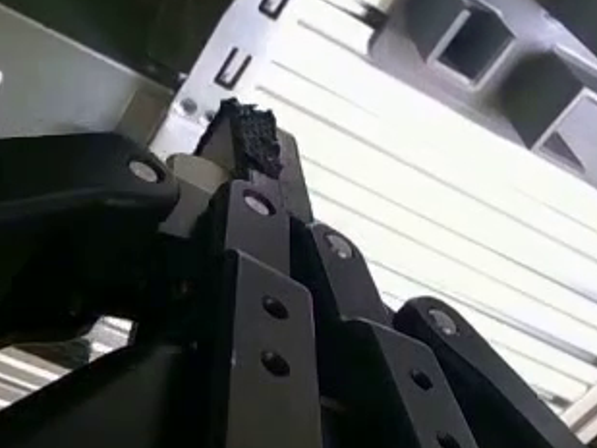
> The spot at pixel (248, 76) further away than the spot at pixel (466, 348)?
yes
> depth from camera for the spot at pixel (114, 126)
21.6 cm
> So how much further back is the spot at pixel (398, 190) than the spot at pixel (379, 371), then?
33.0 cm
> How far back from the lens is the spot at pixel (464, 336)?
11.5 cm
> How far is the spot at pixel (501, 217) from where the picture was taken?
43.9 cm
